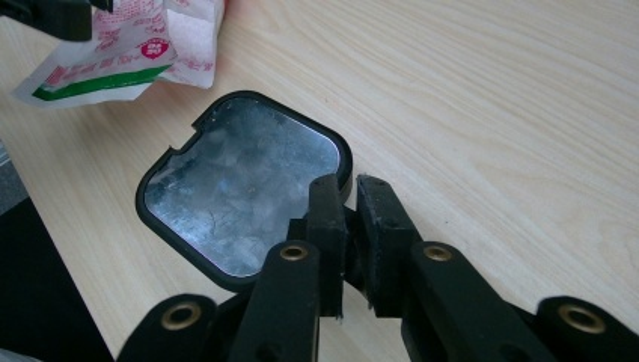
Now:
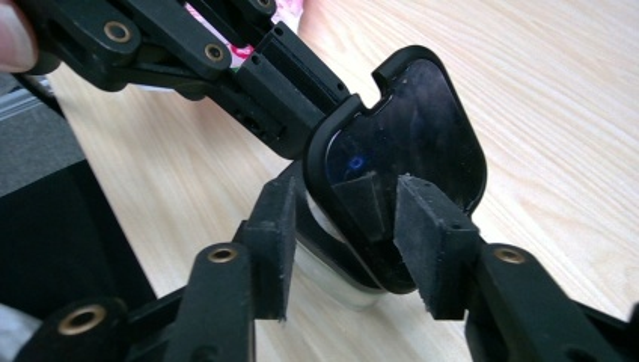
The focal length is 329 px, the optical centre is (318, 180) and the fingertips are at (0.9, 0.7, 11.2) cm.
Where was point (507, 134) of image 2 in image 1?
[459, 91]
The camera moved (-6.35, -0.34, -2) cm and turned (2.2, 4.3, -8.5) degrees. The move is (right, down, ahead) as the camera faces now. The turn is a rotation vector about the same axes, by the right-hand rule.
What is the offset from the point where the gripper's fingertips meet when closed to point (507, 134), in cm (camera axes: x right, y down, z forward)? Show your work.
Match in image 1: (459, 91)
Lens distortion: small
Without the rotation = (459, 91) rotated by (-2.2, -4.3, 8.5) degrees = (440, 126)
Shift in x = 440 - 507 = -67 px
Pixels from centre = 440 - 318 = 122 px
Depth = (focal length × move right - pixels from centre × move ahead) / shift = (329 × (-6.35) - 122 × (-2)) / (-67) = (-2089.15 - (-244)) / (-67) = -1845.15 / (-67) = 27.5 cm
Right of the camera = (x - centre x) × depth / focal length = (507 - 318) × 27.5 / 329 = 15.8 cm
Down from the camera = (y - centre y) × depth / focal length = (134 - 180) × 27.5 / 329 = -3.8 cm
From the fingertips = (right, down, depth) - fingertips = (15.8, -3.8, 27.5) - (0.9, 0.7, 11.2) = (14.9, -4.5, 16.3) cm
Between the fingers? no
